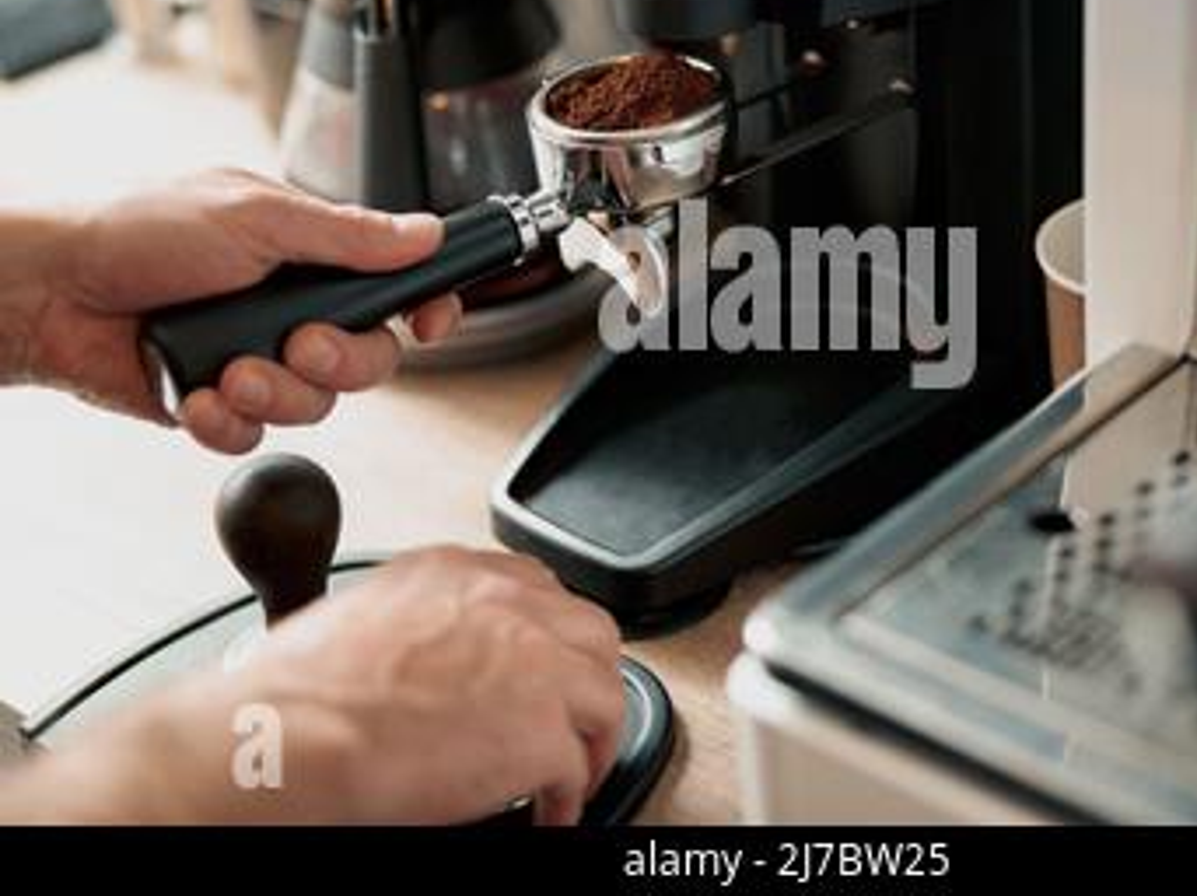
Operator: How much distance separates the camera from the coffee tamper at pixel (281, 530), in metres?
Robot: 1.019 m
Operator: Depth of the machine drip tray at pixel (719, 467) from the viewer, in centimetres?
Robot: 115.9 cm
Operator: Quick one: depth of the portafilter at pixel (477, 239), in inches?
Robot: 39.7 in
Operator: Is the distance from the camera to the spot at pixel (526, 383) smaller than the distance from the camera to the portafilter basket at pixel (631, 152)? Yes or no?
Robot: No
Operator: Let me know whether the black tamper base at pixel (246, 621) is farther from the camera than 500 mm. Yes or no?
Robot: Yes
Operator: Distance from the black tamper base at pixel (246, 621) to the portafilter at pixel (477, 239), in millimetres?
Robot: 195 mm
